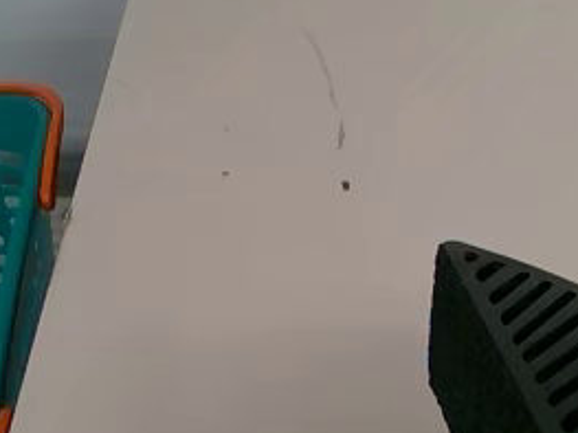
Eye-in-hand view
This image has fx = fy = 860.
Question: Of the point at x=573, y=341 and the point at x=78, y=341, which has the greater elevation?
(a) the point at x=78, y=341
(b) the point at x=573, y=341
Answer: b

